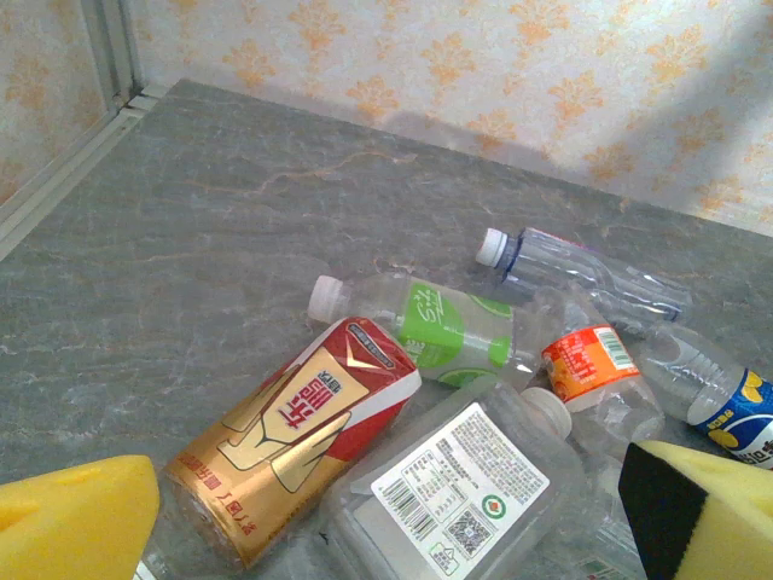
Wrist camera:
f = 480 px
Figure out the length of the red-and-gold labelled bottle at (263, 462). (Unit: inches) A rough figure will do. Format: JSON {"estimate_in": 5}
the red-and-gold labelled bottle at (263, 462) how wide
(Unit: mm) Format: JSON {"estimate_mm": 61}
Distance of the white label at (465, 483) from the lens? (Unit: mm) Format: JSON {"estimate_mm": 252}
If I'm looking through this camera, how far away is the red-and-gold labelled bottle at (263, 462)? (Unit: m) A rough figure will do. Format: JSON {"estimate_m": 0.22}
